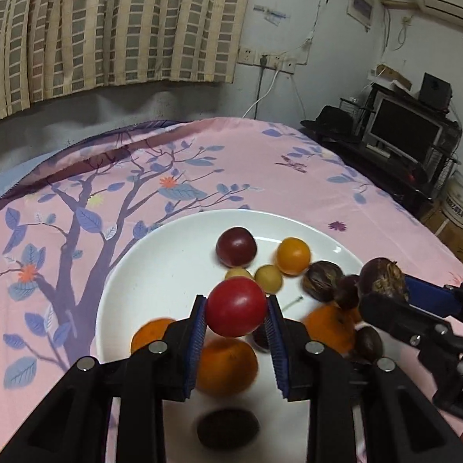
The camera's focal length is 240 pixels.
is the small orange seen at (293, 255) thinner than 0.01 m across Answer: no
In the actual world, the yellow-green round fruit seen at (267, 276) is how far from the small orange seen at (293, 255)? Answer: around 0.035 m
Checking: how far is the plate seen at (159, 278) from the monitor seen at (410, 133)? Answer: around 1.483 m
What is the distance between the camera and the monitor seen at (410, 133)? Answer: around 0.993 m
